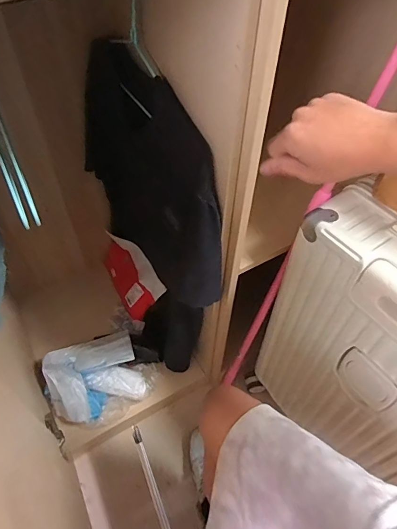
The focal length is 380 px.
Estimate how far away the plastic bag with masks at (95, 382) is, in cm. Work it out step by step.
Edges: (52, 407), (148, 377)
Actual size ≈ 26.8 cm
Apparent size = √((148 − 52)² + (407 − 377)²) = 101 px
Distance = focal length × actual size ÷ apparent size = 380 × 26.8 ÷ 101 = 100.8 cm
